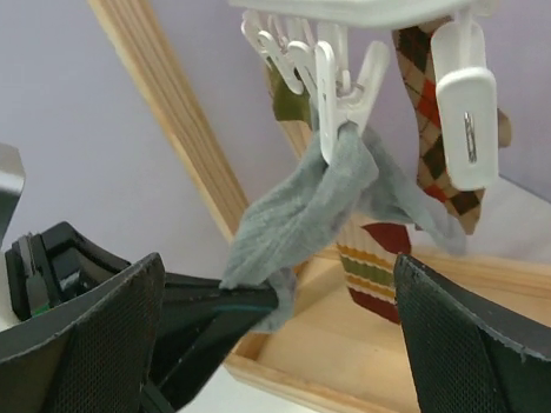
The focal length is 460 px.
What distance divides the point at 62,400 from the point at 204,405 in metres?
0.583

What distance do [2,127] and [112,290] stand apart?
44.5cm

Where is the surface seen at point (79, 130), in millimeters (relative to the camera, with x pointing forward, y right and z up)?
(508, -216, 85)

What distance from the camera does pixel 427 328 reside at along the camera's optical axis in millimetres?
112

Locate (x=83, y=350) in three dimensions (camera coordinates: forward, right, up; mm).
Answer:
(89, -37, -27)

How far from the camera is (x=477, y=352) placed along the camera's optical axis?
0.084m

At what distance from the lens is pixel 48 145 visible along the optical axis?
500 mm

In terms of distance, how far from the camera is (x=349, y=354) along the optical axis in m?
0.591

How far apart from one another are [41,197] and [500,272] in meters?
0.553

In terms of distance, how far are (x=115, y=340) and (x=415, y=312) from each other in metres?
0.076

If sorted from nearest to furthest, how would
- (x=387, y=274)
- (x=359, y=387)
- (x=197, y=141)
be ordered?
(x=387, y=274) → (x=197, y=141) → (x=359, y=387)

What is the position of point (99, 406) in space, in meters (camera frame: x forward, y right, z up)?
(0.096, -0.037, -0.042)

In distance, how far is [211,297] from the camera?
0.234 metres

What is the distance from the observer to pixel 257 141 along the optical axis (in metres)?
0.605

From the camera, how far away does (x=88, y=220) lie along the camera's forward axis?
1.856 ft

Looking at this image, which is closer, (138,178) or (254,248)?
(254,248)

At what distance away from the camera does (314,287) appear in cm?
68.8

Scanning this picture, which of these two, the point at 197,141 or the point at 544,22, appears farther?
the point at 544,22

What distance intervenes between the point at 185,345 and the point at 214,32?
1.284 feet

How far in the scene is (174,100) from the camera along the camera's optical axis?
44.3 centimetres

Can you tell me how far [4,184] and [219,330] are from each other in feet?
0.431

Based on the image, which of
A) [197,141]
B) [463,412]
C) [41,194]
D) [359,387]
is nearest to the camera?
[463,412]

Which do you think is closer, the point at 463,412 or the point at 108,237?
the point at 463,412
